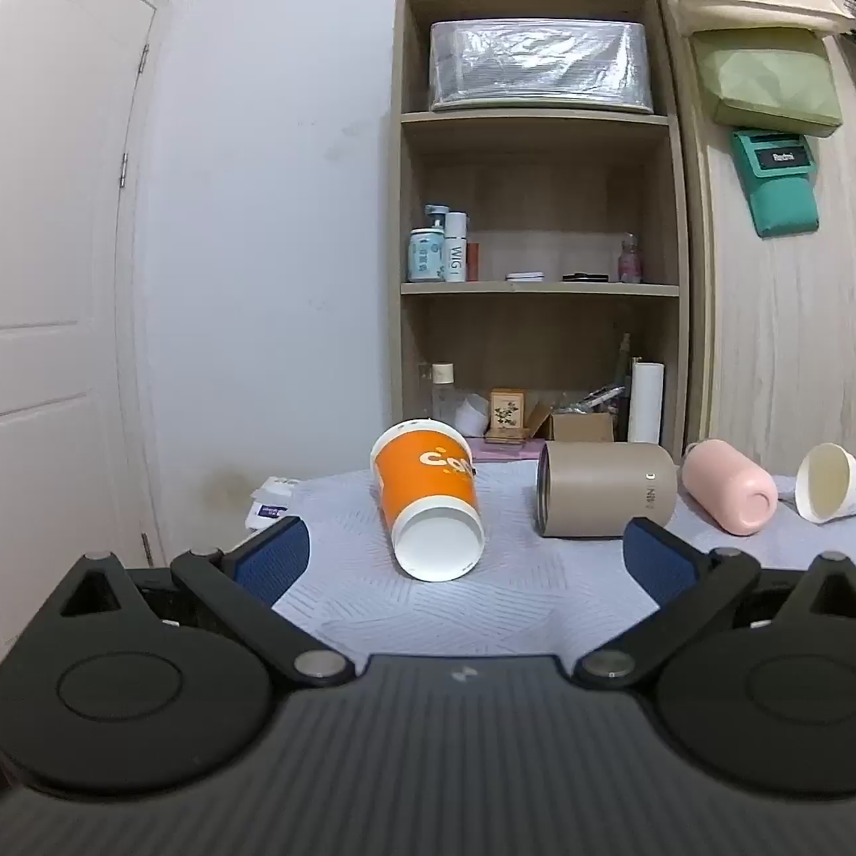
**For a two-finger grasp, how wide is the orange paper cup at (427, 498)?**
67mm

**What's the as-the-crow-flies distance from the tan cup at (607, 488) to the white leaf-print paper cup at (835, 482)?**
226mm

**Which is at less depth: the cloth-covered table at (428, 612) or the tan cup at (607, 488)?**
The cloth-covered table

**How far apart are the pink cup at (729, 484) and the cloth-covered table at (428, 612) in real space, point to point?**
253mm

